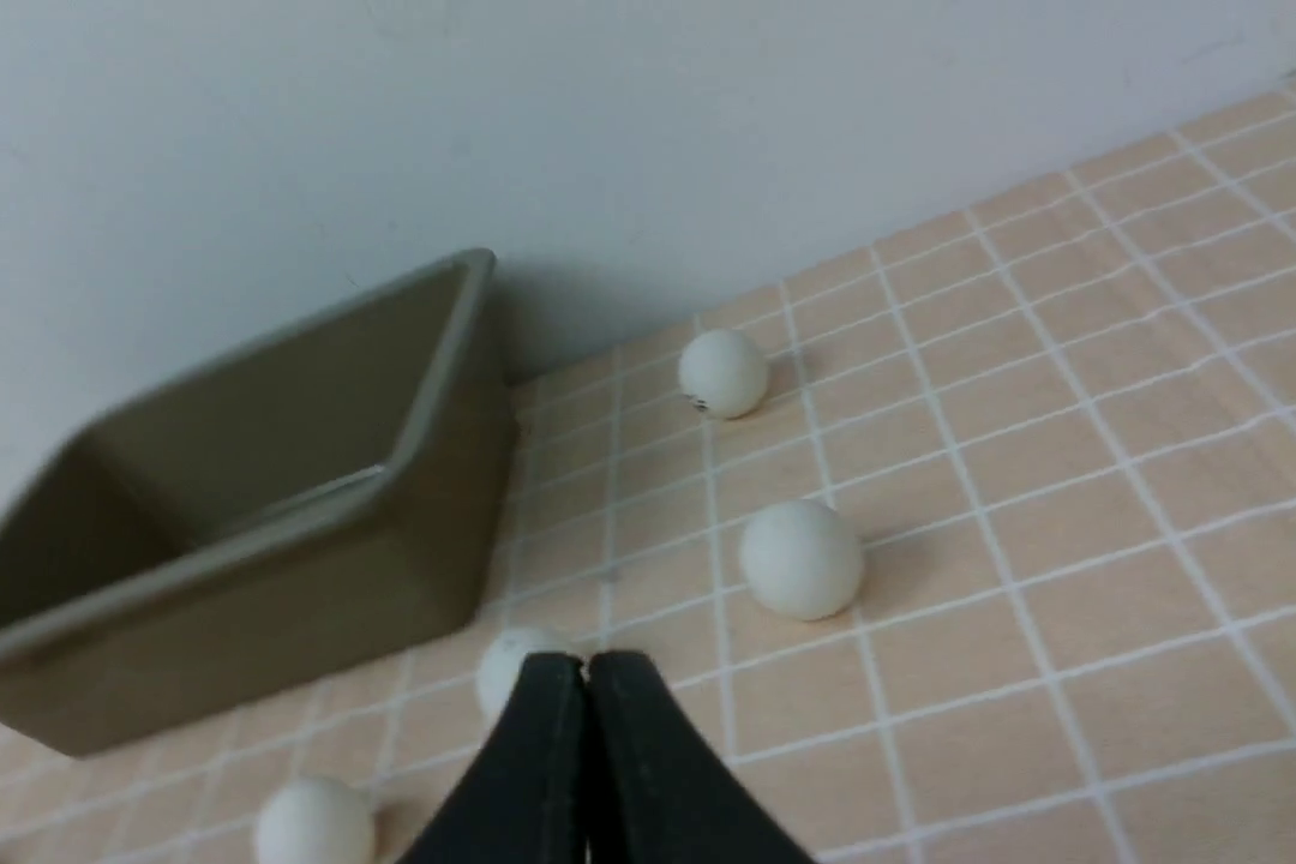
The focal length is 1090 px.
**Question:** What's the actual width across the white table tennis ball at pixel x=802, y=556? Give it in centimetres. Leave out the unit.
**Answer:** 3.8

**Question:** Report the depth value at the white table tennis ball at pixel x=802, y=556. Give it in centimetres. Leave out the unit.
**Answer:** 34.8

